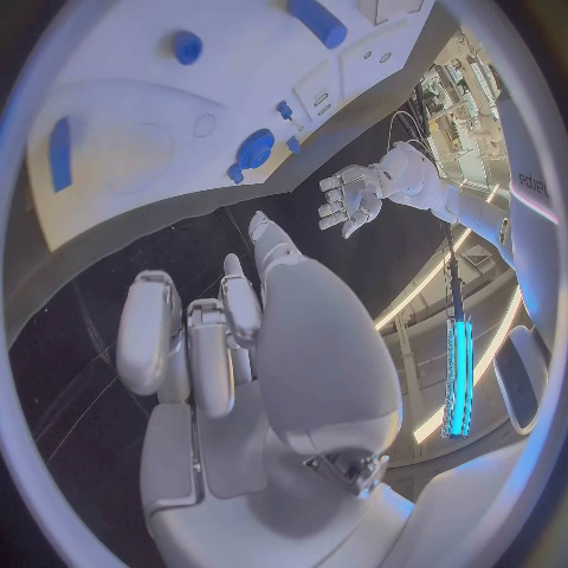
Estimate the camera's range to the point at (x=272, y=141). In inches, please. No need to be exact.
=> 8
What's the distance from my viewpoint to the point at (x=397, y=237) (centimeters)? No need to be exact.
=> 97
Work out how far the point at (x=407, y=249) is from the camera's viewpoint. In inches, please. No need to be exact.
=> 39
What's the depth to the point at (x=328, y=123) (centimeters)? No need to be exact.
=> 27
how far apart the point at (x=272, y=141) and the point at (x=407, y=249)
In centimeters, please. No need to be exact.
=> 130
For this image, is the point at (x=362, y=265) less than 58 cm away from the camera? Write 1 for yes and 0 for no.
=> 0
